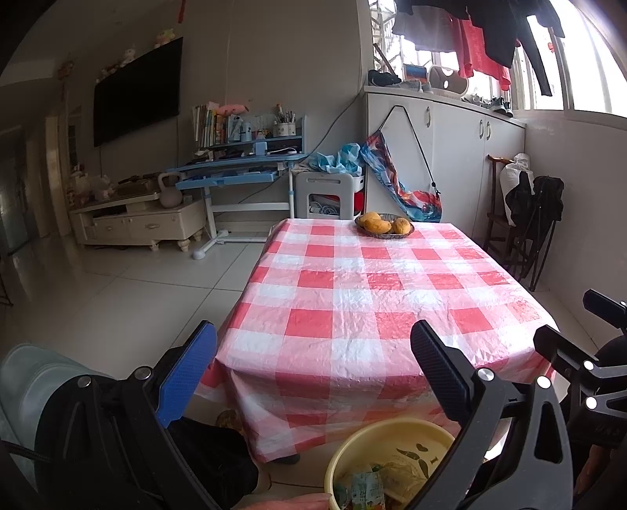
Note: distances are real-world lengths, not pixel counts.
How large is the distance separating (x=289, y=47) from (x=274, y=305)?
1.729 m

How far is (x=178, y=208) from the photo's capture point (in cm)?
140.2

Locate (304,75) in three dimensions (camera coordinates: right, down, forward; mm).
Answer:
(-49, -1200, 1294)

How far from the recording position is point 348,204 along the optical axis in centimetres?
133.3

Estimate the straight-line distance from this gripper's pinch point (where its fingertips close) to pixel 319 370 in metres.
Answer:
0.128

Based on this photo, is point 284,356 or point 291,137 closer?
point 284,356

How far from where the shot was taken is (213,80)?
51.82 inches

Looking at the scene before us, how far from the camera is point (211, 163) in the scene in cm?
109.3

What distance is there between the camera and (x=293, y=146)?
1429mm

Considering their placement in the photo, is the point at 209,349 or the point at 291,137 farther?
the point at 291,137

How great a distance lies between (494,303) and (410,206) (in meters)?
1.113

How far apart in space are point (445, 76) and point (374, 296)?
1775 mm

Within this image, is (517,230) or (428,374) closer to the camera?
(428,374)

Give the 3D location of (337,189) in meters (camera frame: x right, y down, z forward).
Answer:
(0.143, -0.367, 1.320)

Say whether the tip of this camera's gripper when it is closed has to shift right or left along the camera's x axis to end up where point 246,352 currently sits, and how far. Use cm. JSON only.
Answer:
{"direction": "left", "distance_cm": 7.1}

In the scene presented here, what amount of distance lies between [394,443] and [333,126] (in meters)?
1.634

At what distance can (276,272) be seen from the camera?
41.3cm

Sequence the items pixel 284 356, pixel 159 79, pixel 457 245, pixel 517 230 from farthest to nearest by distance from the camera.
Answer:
pixel 159 79 → pixel 517 230 → pixel 457 245 → pixel 284 356

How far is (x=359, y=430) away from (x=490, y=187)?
5.389 feet

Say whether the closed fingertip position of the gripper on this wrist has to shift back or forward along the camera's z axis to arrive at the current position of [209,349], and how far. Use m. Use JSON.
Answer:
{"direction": "back", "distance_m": 0.029}

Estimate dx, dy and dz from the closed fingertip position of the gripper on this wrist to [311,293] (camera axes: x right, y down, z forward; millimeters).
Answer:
(0, 22, 227)

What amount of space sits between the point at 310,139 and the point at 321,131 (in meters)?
0.089

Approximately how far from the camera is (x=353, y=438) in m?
0.286

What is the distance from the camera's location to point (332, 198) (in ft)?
4.520

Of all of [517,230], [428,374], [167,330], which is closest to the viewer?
[428,374]

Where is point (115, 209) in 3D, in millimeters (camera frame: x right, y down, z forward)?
(-1662, -388, 1522)

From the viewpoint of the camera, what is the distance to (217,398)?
10.06 inches
